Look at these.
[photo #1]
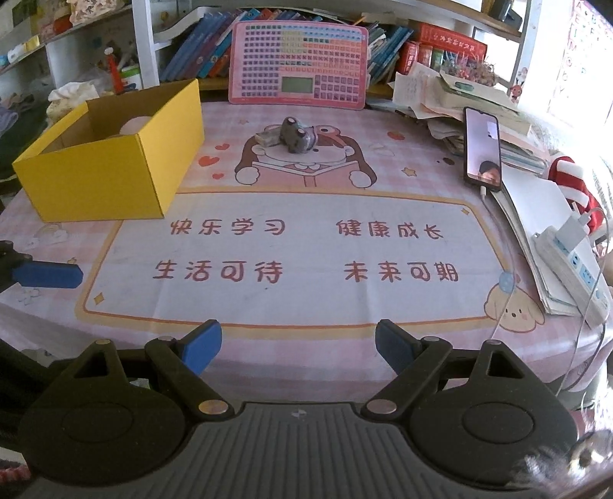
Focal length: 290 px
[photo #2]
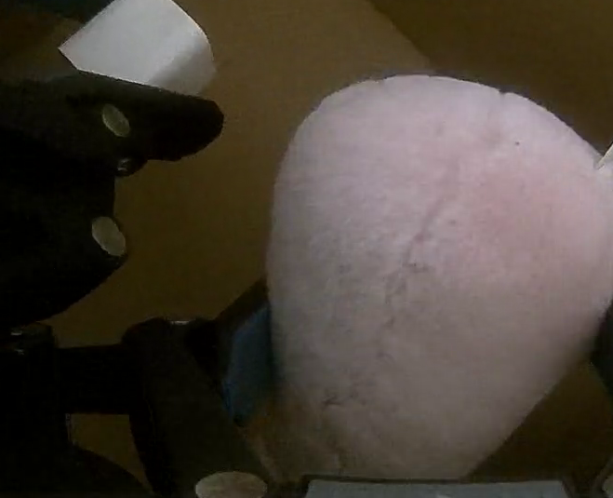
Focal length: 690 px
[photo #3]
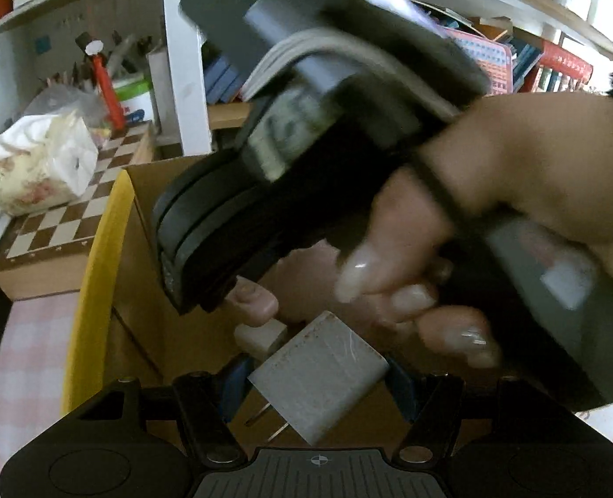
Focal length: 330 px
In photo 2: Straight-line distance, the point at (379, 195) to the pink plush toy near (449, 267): 0.6 inches.
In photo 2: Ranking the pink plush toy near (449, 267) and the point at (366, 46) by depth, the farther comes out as the point at (366, 46).
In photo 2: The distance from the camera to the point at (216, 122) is 6.3 inches.
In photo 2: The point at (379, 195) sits 4.4 inches from the camera.
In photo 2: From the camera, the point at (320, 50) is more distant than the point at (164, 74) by 3.9 inches.
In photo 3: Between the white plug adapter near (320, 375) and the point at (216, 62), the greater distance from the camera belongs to the point at (216, 62).
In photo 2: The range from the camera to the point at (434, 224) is 4.2 inches.
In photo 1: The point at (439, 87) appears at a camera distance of 18.1 inches.
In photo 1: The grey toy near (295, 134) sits 16.3 inches from the camera.
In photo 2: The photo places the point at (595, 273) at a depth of 4.3 inches.
